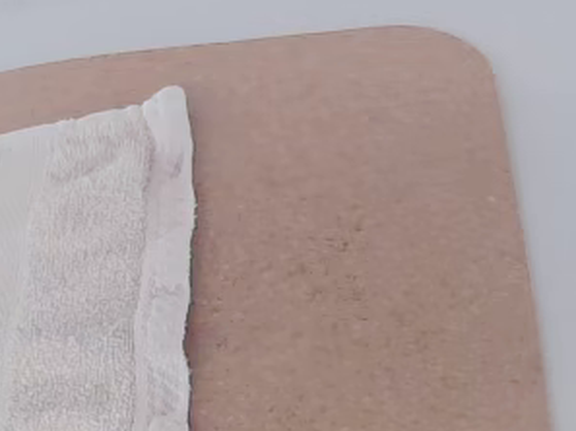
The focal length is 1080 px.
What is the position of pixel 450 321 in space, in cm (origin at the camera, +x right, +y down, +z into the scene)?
(5.2, 3.3, 33.6)

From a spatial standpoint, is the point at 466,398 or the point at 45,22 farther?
the point at 45,22

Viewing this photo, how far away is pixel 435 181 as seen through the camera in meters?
0.378

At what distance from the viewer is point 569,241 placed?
36.0 centimetres

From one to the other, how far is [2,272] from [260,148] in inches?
4.21

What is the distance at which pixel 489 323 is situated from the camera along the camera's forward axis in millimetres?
333

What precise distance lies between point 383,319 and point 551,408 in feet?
0.205

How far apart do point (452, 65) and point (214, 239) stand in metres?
0.127

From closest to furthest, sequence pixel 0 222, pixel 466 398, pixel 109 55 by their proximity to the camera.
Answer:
pixel 466 398, pixel 0 222, pixel 109 55

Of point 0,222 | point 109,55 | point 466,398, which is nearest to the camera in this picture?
point 466,398

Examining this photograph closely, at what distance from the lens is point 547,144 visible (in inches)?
15.51

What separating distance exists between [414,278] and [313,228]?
1.66 inches

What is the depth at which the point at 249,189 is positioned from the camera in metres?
0.390

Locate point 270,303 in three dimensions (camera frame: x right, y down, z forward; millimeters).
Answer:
(-6, 29, 353)

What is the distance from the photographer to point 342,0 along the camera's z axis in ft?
1.551

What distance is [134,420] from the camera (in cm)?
33.0

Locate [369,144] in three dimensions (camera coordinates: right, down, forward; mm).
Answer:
(30, -27, 397)

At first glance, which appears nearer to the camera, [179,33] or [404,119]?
[404,119]

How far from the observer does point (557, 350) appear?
1.084 feet

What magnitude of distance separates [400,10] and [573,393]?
0.208 m

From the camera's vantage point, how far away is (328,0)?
1.556ft

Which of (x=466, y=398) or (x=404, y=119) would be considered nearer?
(x=466, y=398)
